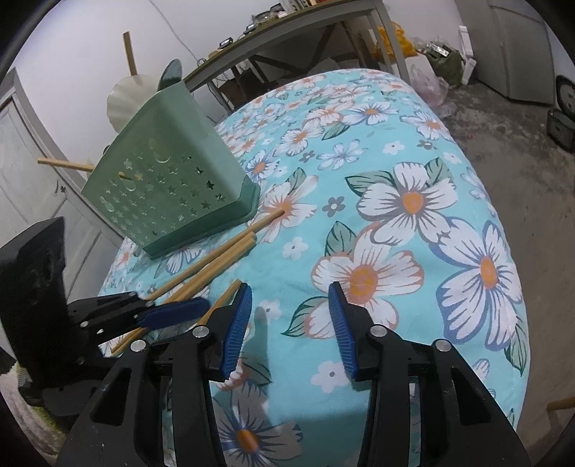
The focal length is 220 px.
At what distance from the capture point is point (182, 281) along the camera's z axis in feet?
0.629

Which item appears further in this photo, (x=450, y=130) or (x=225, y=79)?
(x=225, y=79)

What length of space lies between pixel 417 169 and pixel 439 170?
0.017m

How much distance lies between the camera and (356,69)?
36.9 centimetres

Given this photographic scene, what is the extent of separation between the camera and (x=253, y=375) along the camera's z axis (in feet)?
0.349

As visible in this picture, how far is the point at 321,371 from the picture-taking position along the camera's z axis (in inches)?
3.70

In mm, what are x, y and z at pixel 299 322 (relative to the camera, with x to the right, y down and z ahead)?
(3, 48, 118)

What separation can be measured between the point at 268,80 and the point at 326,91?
1723 mm

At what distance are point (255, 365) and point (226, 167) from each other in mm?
162

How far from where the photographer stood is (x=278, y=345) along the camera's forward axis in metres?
0.113

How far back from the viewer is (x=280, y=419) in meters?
0.084

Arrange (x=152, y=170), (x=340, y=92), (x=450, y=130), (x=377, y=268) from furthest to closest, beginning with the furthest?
1. (x=450, y=130)
2. (x=340, y=92)
3. (x=152, y=170)
4. (x=377, y=268)

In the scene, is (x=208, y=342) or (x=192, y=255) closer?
(x=208, y=342)

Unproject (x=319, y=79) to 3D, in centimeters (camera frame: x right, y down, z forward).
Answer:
(5.4, -33.2, 38.1)

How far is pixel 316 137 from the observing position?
0.230m

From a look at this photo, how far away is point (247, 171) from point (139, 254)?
0.218 metres

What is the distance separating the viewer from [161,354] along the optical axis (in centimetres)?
6.5

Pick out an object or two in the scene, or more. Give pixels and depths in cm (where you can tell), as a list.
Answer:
- desk (287,32)
- table (413,223): 11.8 cm
